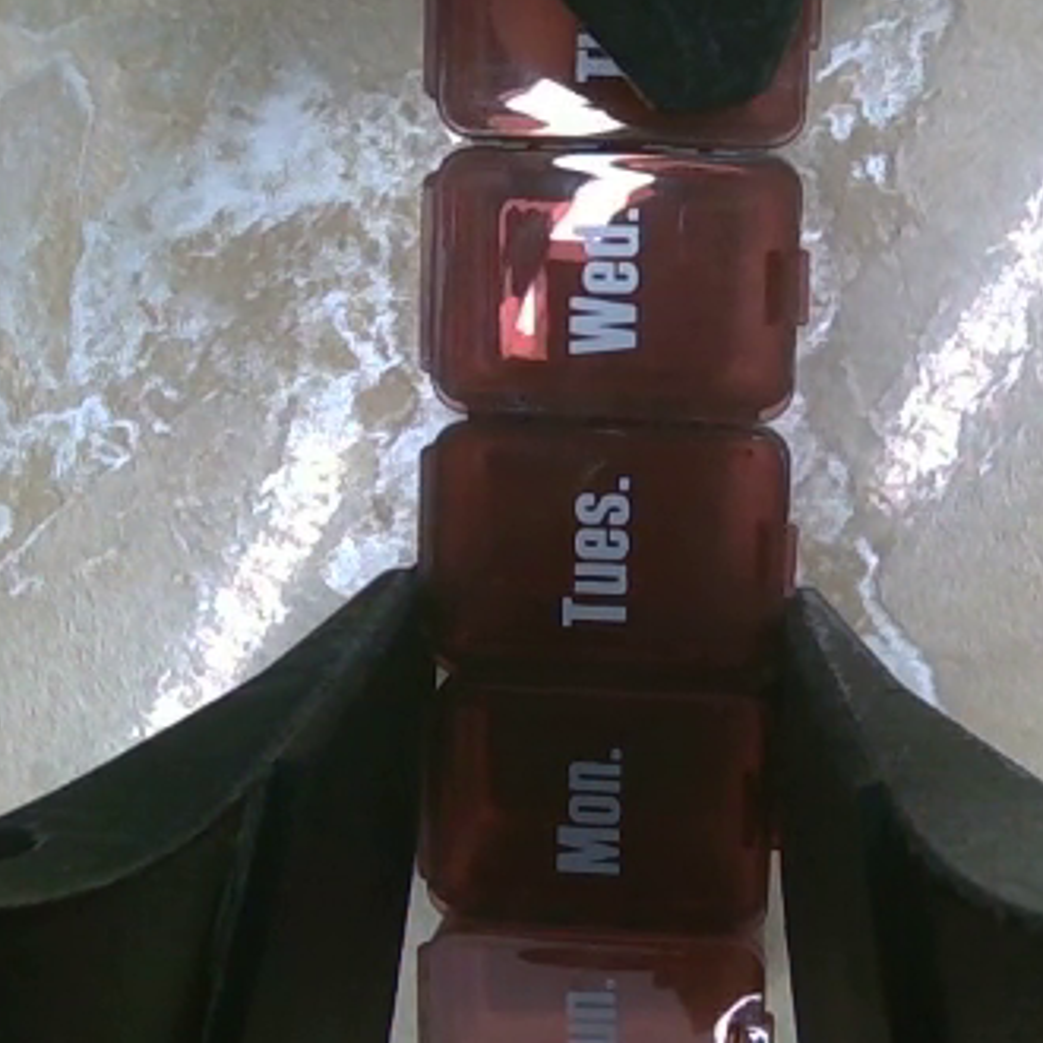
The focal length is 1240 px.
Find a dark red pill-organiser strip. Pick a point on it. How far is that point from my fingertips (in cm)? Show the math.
Where the fingertips would meet: pixel (603, 612), depth: about 14.8 cm
Dark red pill-organiser strip: pixel (611, 301), depth: about 12.8 cm
Forward = object depth - fingertip depth = 12.8 - 14.8 = -2.0 cm
Right of the fingertips: about 0.2 cm
Down from the fingertips: about -3.5 cm
Total distance = sqrt(forward^2 + right^2 + down^2) = sqrt((-2.0)^2 + 0.2^2 + (-3.5)^2) = 4.0 cm
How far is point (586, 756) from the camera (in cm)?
13.3
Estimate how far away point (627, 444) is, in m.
0.130
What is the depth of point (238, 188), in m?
0.149
